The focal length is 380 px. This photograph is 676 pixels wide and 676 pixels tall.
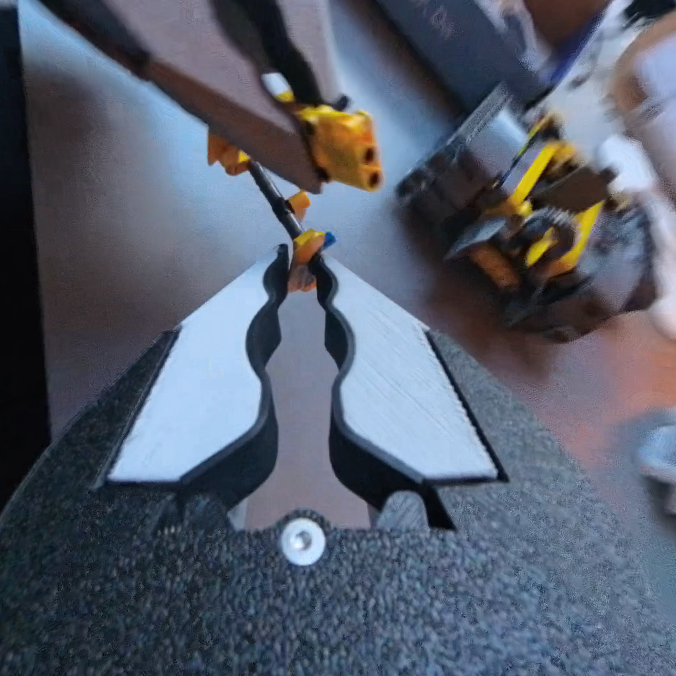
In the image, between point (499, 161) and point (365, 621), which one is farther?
point (499, 161)

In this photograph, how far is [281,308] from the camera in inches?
8.08

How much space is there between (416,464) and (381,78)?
0.318m

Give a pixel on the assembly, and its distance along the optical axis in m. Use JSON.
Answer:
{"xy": [343, 150], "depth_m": 0.109}

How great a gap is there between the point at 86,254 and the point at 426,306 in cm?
19.6

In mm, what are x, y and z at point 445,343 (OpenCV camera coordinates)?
(25, 0, 96)

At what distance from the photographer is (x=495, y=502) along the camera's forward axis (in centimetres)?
6.6

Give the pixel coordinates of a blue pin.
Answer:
(330, 239)

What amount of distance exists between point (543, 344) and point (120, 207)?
0.301 meters

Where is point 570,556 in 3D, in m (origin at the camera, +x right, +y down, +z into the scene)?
(0.032, 0.030, 0.061)

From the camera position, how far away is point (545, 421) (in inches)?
11.35

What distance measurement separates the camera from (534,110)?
306mm

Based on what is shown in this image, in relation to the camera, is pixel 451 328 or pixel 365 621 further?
pixel 451 328

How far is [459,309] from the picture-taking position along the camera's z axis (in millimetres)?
272

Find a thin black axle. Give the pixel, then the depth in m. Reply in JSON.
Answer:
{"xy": [271, 192], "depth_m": 0.135}

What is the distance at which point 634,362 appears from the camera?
36.6cm

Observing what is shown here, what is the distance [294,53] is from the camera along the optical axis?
0.107 m

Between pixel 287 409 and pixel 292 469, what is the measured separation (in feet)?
0.089

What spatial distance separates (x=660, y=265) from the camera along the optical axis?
426 mm
